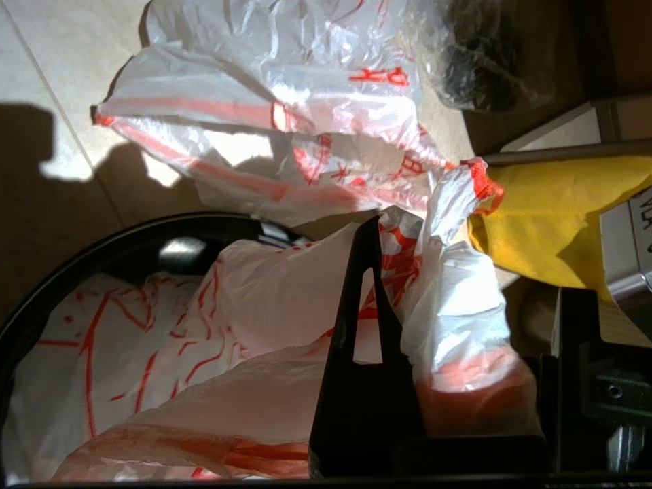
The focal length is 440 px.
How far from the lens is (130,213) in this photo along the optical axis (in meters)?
0.517

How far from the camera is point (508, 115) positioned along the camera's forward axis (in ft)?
2.431

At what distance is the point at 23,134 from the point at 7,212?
3.17 inches

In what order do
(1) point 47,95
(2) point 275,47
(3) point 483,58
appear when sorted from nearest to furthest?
(2) point 275,47, (1) point 47,95, (3) point 483,58

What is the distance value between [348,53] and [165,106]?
0.576 feet

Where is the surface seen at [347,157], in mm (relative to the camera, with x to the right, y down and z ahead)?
(21, -85, 436)

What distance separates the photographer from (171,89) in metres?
0.407

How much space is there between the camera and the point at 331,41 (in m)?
0.361

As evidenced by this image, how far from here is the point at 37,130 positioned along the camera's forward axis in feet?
1.547

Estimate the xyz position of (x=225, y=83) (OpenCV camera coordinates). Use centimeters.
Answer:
(-8.7, -13.9, 38.8)

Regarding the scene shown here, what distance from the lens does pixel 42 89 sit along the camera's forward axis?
47.1 centimetres

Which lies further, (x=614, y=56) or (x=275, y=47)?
(x=614, y=56)

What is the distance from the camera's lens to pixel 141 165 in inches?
20.35

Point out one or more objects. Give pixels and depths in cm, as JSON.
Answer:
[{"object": "yellow bag", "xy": [555, 211], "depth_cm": 55.0}, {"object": "full bag", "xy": [269, 115], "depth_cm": 37.9}]

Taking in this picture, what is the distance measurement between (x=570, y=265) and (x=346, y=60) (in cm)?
40.6

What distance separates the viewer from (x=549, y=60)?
748 mm

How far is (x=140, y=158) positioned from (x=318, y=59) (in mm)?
259

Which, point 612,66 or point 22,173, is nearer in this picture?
point 22,173
